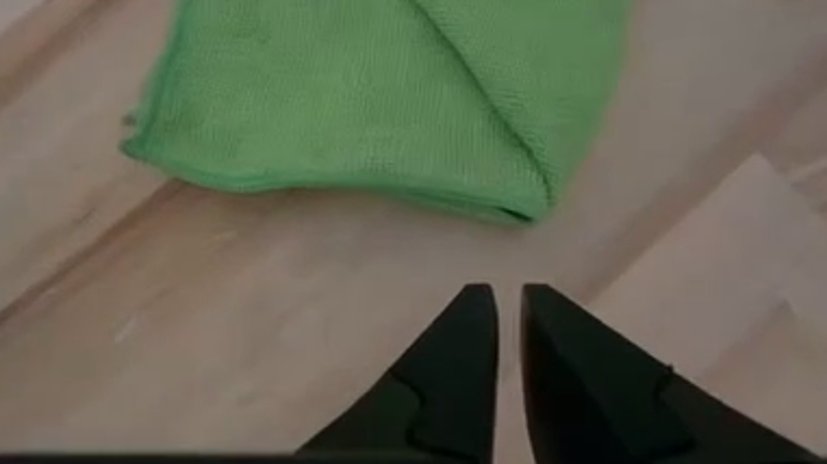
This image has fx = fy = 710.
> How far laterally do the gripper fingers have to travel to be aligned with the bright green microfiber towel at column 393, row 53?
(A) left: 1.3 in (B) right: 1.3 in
(A)
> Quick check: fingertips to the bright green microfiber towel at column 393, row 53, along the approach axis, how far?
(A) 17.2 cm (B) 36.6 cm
(A)
